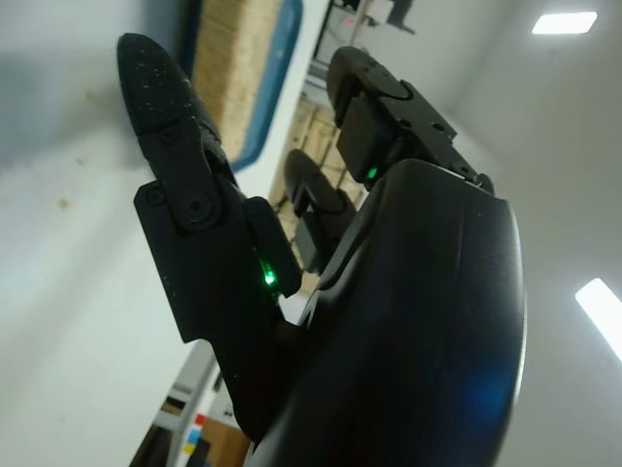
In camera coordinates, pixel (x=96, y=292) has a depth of 162 mm.
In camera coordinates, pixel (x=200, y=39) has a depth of 126 mm.
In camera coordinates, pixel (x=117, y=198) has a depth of 145 mm.
